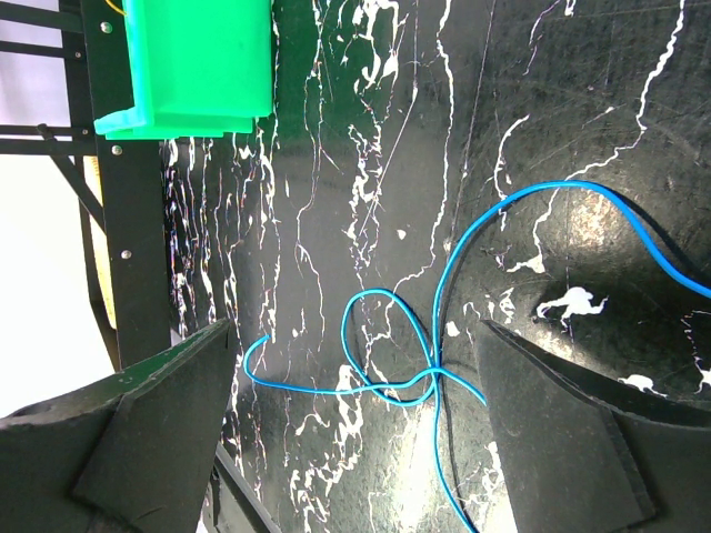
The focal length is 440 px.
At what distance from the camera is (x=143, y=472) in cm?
8.3

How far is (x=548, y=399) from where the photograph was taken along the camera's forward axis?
0.09 metres

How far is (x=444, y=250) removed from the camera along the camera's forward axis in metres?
0.18

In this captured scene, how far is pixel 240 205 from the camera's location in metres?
0.33

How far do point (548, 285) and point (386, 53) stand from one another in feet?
0.40

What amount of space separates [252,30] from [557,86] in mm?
184

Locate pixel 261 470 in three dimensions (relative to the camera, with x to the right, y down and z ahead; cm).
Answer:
(-8.6, 17.5, 38.0)

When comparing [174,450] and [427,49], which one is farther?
[427,49]

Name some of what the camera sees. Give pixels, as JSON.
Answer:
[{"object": "blue cable", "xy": [389, 344]}]

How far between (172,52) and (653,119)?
0.705 feet

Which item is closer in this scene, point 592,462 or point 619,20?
point 592,462

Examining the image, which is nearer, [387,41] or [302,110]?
[387,41]

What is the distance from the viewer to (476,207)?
0.549 feet

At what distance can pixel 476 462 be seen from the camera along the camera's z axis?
0.19 m

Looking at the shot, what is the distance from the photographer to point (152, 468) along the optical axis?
8.7 centimetres

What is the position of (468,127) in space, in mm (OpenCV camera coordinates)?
(41, -55, 165)

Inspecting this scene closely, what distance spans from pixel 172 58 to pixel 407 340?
18.5 cm

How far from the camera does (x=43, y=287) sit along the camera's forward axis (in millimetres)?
653
